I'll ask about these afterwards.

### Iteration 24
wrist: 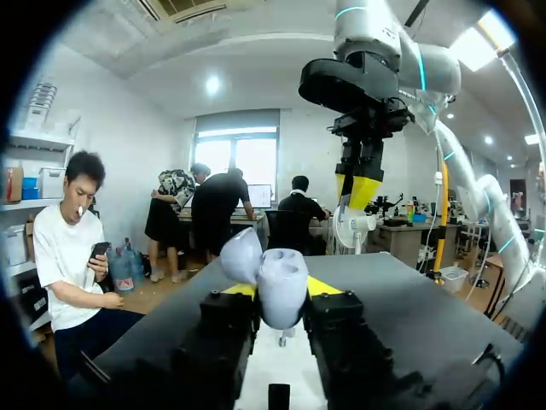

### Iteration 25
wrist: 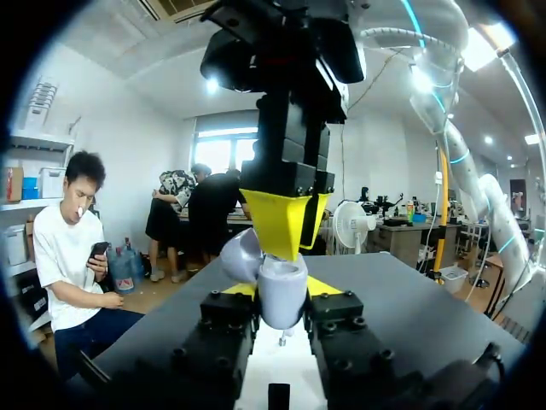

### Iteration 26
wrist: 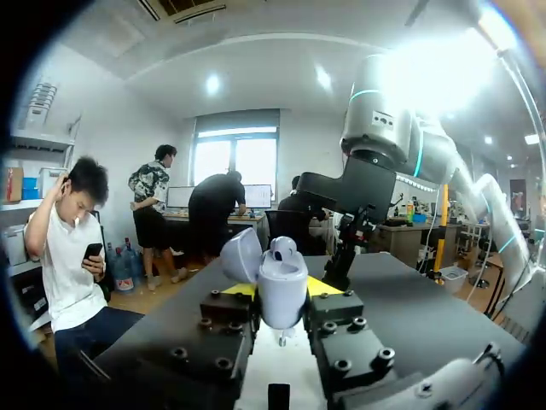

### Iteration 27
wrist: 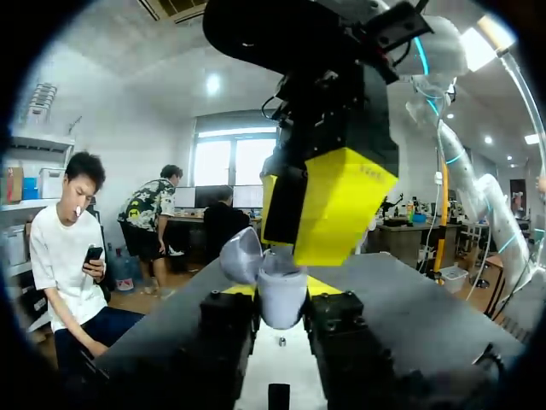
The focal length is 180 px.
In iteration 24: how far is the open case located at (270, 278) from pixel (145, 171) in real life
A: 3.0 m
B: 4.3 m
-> A
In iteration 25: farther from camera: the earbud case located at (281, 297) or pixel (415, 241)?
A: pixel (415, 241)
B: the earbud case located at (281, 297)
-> A
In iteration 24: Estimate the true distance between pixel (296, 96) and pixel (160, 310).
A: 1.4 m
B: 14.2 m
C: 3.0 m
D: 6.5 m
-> C
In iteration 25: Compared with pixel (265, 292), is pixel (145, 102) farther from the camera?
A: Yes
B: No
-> A
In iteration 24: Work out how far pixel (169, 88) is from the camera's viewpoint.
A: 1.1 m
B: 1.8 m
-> B
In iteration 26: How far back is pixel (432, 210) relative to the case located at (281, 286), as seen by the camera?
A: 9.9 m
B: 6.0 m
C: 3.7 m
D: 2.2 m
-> D
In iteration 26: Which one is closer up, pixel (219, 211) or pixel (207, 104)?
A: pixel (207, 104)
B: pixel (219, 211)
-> B
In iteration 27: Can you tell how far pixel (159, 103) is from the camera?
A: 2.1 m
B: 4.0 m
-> A
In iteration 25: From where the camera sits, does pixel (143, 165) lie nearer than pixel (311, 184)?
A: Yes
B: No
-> B
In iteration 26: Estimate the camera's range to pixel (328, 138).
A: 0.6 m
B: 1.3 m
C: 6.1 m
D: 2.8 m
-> D
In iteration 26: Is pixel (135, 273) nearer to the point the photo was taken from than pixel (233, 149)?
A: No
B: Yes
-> B
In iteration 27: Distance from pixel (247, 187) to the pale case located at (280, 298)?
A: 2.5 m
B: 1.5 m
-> A
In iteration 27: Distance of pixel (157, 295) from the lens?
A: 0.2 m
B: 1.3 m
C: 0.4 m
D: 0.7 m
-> B
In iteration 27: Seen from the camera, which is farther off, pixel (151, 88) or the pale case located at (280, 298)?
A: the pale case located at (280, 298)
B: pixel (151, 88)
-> B
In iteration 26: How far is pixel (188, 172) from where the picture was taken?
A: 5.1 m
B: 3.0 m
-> B
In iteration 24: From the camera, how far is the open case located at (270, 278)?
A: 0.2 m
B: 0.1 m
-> B
